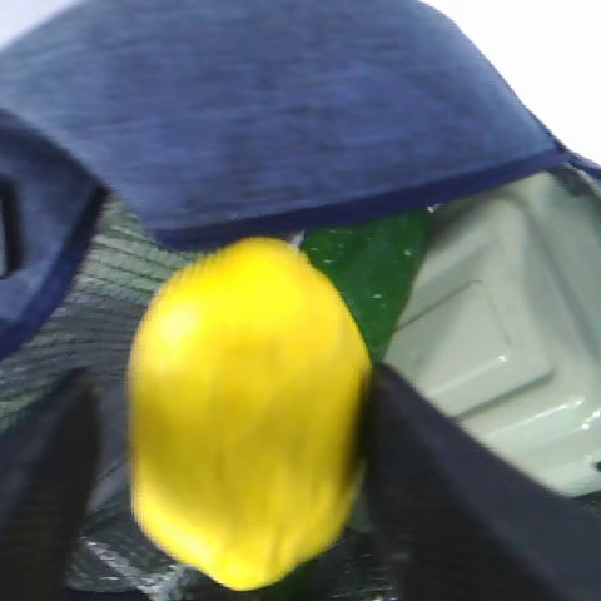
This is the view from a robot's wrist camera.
(1) Please report the left/right offset of the blurred lemon at (244, 407) from the gripper.
Solution: Estimate: 0.3 cm to the right.
